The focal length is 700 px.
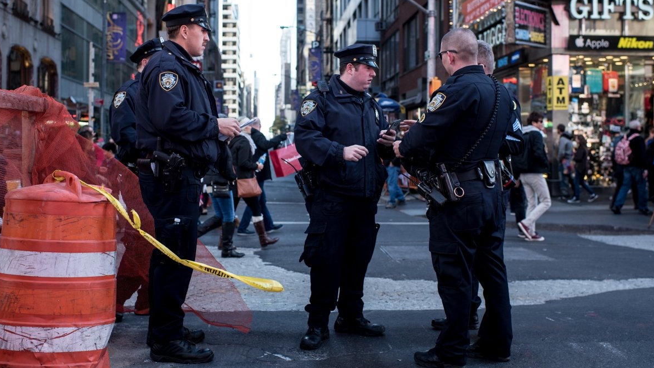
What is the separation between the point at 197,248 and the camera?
474 centimetres

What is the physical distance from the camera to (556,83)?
63.7 ft

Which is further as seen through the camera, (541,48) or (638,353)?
(541,48)

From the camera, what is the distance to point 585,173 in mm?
19130

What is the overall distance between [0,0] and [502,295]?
97.4ft

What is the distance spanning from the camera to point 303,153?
190 inches

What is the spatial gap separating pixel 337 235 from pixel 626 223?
1024 centimetres

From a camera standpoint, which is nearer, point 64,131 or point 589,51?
point 64,131

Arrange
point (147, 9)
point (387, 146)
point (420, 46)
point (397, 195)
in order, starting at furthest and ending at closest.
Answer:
point (147, 9) → point (420, 46) → point (397, 195) → point (387, 146)

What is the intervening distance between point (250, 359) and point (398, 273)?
3.64 m

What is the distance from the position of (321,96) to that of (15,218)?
2.30m

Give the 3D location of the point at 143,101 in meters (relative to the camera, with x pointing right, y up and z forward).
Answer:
(-1.17, 0.53, 4.44)

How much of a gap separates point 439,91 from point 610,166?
1769 cm

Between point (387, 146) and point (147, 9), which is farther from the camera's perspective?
point (147, 9)

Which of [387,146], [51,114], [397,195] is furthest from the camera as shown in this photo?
[397,195]

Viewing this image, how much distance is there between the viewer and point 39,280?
132 inches

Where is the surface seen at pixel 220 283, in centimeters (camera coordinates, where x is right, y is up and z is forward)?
(-72, -68, 472)

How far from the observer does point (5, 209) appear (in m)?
3.48

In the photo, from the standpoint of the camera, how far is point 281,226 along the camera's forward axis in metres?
12.4

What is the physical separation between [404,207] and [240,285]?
11.0 meters

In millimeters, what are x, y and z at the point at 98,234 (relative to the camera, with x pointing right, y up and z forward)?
(-1147, -256, 3492)

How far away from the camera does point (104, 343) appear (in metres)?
3.54

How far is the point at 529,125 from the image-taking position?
36.7 feet
